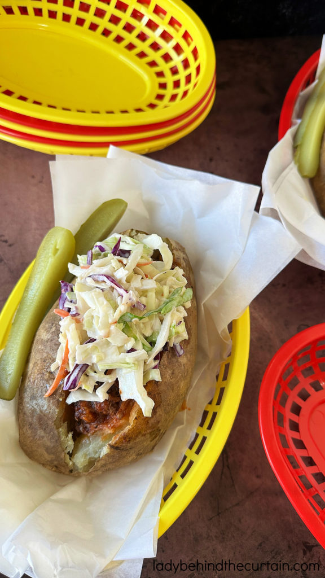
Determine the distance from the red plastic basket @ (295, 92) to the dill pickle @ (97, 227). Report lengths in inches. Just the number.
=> 7.3
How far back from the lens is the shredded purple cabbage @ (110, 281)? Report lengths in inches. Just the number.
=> 12.6
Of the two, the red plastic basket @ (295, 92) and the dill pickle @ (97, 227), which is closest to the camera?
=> dill pickle
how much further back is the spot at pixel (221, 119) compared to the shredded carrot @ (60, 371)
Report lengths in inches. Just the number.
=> 6.4
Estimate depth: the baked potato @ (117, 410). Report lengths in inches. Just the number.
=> 12.8
